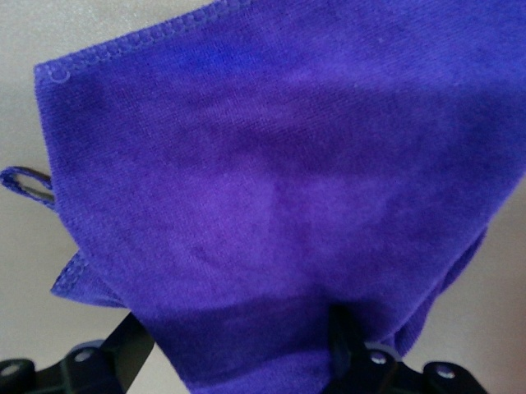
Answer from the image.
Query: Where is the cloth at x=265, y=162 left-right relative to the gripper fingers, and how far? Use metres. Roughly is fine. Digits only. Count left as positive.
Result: -0.01
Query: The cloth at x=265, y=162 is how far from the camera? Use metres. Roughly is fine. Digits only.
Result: 0.12
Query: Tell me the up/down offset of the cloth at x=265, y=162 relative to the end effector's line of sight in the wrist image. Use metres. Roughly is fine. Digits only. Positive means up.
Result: +0.08
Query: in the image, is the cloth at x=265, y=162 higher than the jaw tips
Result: yes
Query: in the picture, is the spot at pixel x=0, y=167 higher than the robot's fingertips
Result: yes
